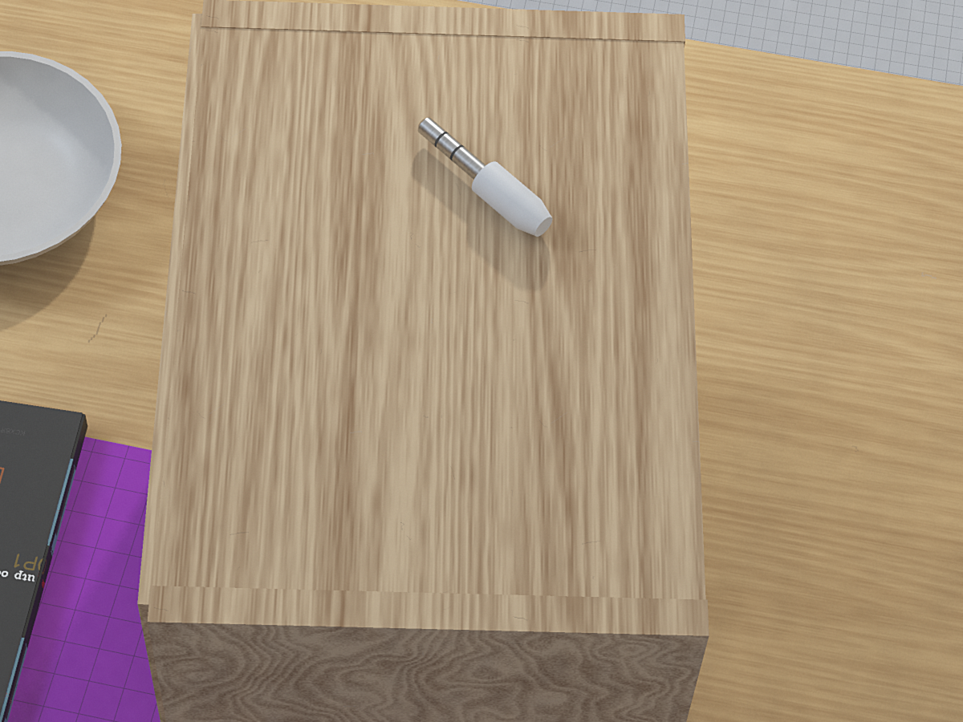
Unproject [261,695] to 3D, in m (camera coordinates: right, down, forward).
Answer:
(-0.070, 0.106, 0.786)

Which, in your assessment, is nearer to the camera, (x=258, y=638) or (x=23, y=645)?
(x=258, y=638)

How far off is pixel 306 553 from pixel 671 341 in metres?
0.139

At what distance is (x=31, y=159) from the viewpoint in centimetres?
109.6

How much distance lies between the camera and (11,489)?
3.285ft

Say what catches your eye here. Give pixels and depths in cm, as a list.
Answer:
- plug [492,183]: 81.5 cm

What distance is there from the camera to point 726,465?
1032mm

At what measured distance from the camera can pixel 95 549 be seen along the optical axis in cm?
100.1

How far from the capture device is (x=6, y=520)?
994 mm

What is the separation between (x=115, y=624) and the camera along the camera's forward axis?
0.984 meters

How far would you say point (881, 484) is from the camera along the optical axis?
3.379 ft

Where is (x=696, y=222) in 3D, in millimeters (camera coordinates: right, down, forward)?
(95, -61, 1096)

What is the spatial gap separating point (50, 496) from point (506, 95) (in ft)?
0.915

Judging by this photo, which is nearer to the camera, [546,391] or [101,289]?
[546,391]

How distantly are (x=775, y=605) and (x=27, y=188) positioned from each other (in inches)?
14.70

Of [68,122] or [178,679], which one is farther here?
[68,122]

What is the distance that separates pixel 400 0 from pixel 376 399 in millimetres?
413

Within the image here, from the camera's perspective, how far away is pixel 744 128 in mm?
1123
